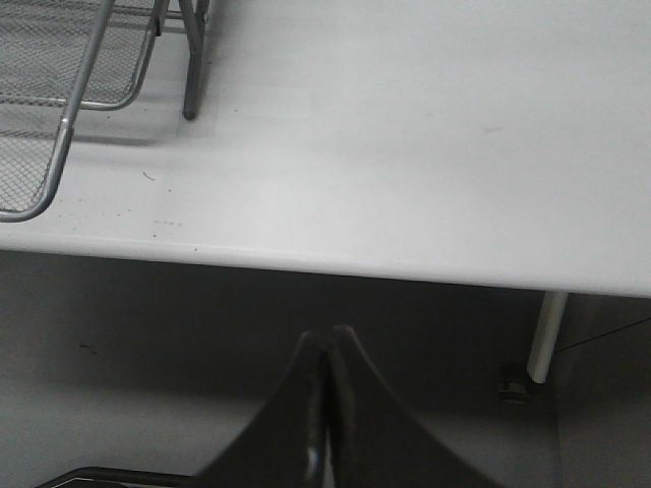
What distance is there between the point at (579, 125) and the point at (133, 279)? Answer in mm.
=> 964
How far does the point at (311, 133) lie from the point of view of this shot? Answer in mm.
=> 401
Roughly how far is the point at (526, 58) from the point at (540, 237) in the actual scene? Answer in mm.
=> 165
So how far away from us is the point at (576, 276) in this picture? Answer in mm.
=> 362
